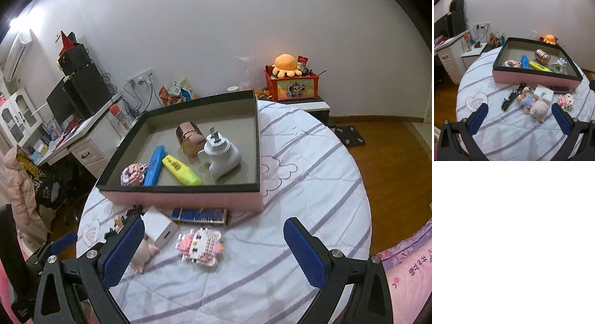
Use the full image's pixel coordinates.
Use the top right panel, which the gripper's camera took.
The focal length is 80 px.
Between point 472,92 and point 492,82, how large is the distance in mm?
68

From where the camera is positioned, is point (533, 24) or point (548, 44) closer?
point (548, 44)

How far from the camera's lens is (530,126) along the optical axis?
0.142 meters

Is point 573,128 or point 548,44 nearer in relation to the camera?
point 573,128

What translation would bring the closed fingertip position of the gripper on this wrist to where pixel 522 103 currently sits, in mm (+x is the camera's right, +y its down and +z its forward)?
(10, 14, 31)

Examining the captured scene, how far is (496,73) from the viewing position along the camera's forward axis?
0.195 m

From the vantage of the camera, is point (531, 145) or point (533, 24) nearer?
point (531, 145)

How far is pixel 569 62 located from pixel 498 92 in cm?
30.2

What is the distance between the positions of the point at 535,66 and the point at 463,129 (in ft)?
0.849

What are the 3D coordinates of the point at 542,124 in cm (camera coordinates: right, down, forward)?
(6.2, 10.1, 14.3)

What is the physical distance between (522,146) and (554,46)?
1.407ft

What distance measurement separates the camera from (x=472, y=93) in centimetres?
18.5

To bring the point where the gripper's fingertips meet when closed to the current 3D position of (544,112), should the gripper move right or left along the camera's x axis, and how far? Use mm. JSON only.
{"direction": "right", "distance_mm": 54}

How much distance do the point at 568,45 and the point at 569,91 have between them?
1437 millimetres

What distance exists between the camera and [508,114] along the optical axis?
159mm

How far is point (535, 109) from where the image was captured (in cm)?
14.2

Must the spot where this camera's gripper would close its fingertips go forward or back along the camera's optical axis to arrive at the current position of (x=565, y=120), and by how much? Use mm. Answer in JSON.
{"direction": "back", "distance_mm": 69}

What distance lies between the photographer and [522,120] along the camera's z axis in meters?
0.151

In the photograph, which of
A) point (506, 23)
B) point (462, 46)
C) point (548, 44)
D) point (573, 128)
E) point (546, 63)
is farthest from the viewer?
point (506, 23)

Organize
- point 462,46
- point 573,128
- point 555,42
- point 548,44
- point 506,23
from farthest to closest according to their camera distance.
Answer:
point 555,42, point 506,23, point 462,46, point 548,44, point 573,128

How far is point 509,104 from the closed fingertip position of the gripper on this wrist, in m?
0.052

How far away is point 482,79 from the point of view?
22.2 cm

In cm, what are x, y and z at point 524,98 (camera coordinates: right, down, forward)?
(2.2, 4.0, 16.7)

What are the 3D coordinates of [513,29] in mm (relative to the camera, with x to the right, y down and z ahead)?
(-31, -770, 963)

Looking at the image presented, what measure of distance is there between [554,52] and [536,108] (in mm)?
340

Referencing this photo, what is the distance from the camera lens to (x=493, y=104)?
0.567 feet

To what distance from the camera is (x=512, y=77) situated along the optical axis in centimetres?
20.0
